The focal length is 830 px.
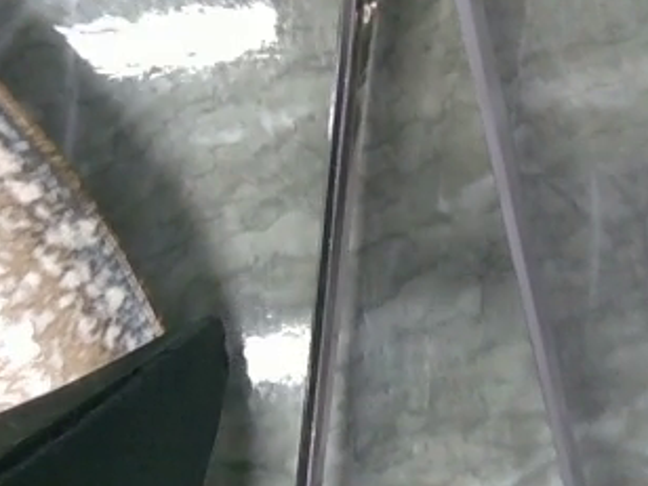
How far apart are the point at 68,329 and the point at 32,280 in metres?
0.01

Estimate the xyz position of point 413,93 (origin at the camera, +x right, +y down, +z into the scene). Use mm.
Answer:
(20, -33, 183)

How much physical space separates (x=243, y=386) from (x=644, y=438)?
0.325 feet

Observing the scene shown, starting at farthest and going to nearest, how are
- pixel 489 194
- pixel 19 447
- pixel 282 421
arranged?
pixel 282 421, pixel 489 194, pixel 19 447

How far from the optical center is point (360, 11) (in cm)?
18.1

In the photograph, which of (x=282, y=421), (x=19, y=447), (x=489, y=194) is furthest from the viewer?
(x=282, y=421)

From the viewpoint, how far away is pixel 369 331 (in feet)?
0.65

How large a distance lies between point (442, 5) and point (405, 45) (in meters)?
0.01

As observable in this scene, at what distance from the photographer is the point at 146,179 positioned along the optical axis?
0.651 feet

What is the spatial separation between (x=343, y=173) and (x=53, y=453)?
0.11 m

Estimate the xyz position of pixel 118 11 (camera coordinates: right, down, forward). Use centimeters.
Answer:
(-4.4, -5.1, 19.0)

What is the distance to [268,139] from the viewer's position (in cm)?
19.1

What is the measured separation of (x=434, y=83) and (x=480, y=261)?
1.66 inches

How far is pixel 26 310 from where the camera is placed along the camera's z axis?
0.659 ft

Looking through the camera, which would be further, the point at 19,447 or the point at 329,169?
the point at 329,169

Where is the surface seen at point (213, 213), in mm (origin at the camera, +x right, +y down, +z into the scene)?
(-25, -7, 198)

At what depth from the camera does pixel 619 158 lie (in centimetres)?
17.9

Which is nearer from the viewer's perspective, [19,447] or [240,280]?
[19,447]

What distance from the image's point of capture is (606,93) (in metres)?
0.18

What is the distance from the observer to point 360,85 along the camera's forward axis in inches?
7.28

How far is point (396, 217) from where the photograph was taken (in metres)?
0.19

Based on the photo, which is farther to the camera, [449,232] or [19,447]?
[449,232]
